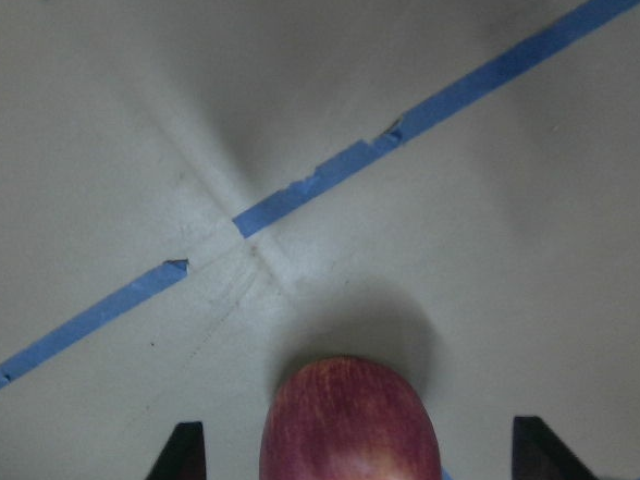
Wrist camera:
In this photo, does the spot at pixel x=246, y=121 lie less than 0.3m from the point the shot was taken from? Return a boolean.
True
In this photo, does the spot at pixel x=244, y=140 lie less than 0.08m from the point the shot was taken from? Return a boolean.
False
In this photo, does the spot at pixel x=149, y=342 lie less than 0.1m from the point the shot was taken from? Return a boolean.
False
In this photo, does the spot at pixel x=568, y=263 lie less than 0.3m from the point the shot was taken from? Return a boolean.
True
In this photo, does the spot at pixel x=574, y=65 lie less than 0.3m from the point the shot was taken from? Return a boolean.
True
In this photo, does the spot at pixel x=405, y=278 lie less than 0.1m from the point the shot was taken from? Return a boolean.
False
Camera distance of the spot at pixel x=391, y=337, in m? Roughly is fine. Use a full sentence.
The distance between the lens and the spot at pixel x=391, y=337 is 0.22m.
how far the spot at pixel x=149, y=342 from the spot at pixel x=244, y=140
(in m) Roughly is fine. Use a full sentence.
From the spot at pixel x=149, y=342 to the spot at pixel x=244, y=140 it is 0.10m.
